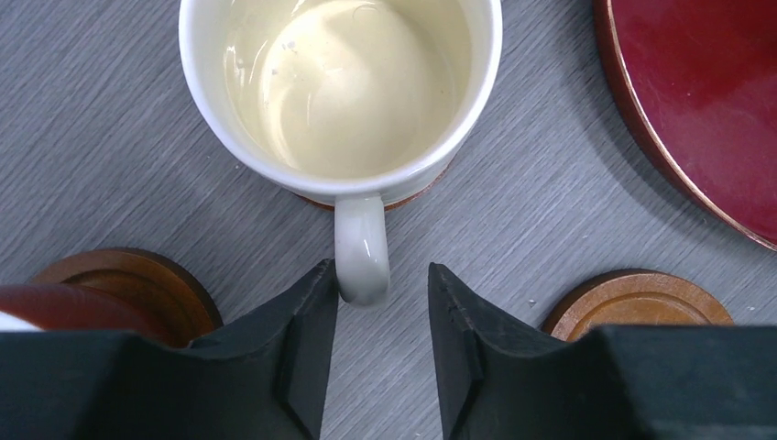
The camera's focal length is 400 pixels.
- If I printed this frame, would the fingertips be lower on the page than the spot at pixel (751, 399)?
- Nope
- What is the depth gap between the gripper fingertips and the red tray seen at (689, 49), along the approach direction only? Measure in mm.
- About 116 millimetres
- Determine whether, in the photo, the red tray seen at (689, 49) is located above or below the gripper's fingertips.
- Above
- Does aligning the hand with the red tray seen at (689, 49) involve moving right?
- Yep
